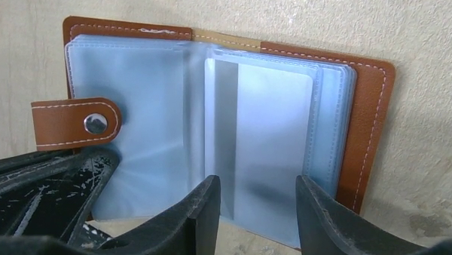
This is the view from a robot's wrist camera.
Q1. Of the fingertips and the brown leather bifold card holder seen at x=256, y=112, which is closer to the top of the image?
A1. the brown leather bifold card holder seen at x=256, y=112

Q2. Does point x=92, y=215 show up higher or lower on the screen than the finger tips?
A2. lower

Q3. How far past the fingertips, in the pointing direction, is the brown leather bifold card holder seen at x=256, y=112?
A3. 1.0 in

